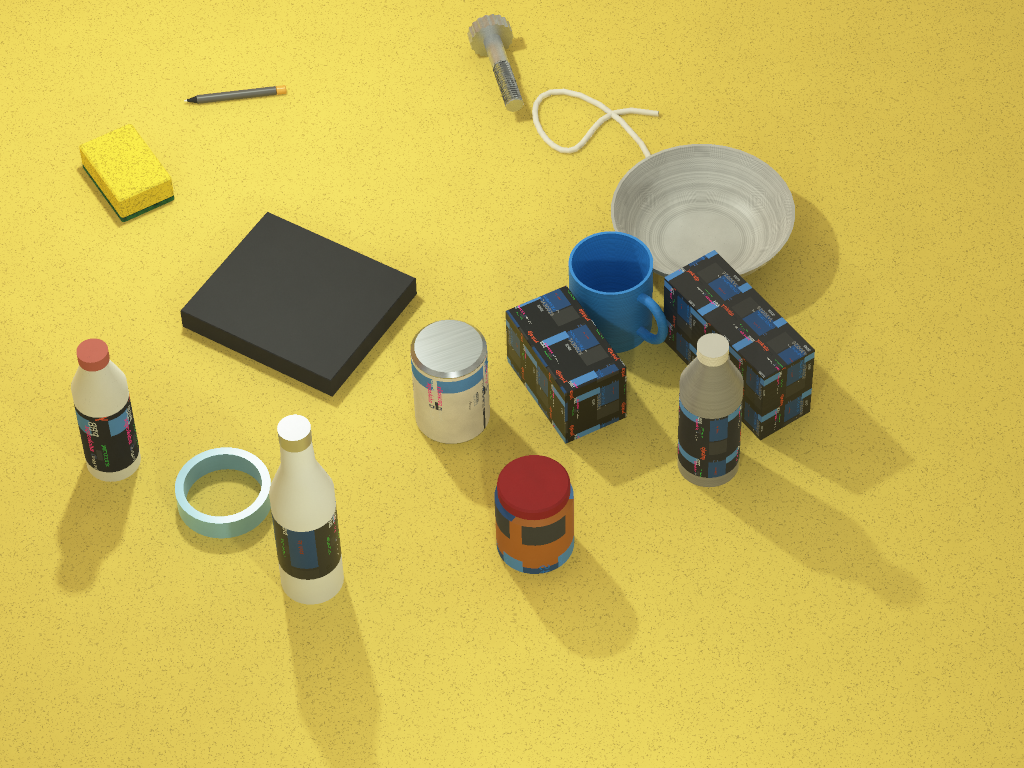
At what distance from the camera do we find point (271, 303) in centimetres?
319.2

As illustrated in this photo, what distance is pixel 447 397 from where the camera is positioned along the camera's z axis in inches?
119.84

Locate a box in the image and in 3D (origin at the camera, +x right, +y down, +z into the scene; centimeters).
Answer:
[299, 303], at (-21.5, -8.1, 319.1)

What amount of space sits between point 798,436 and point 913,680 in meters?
0.303

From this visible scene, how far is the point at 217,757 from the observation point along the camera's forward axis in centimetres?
288.1

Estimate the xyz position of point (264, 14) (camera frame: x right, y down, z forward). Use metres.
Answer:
(-0.274, -0.409, 3.495)

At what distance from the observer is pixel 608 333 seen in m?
3.150

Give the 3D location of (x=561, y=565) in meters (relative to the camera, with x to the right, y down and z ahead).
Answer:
(0.047, 0.173, 3.001)

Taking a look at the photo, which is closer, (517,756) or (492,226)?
(517,756)

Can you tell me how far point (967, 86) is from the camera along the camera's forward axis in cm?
340.0

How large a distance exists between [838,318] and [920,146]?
259mm

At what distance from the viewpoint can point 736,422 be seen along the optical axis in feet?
9.860

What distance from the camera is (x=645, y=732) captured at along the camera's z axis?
9.474ft

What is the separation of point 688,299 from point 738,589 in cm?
29.8

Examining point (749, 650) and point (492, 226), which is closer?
point (749, 650)

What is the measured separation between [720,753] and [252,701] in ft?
1.424

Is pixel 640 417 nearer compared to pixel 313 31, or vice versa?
pixel 640 417

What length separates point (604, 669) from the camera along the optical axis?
2933mm
